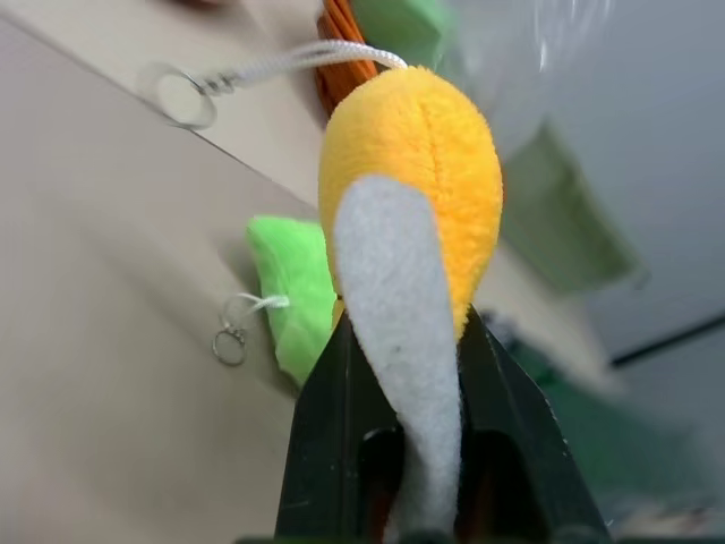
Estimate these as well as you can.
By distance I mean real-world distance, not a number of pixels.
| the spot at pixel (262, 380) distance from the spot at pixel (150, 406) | 1.9 in |
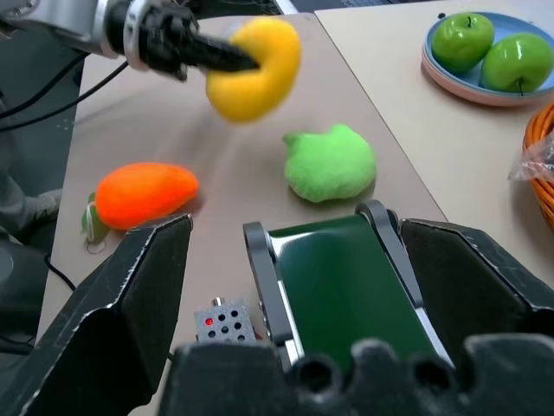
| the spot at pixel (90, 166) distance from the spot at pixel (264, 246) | 9.6 in |
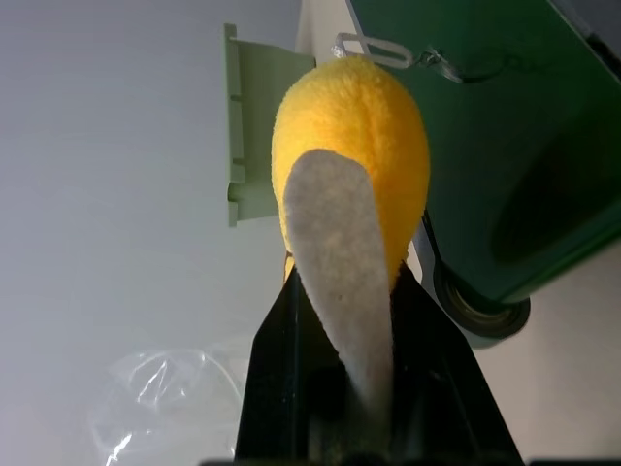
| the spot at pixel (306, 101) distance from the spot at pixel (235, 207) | 17.9 in |
